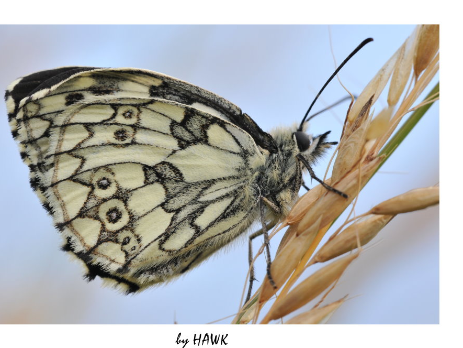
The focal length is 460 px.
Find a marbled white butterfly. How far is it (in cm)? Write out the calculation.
Pixel: (151, 168)
Edge pixels: (13, 134), (337, 192)
Span in pixels = √((337 − 13)² + (192 − 134)²) = 329 px
True span ≈ 2.8 cm
Depth = focal length × true span ÷ span in pixels = 460 × 2.8 ÷ 329 = 3.9 cm
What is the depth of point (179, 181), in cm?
3.9
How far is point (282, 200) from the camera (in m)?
0.037
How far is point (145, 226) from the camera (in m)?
0.039
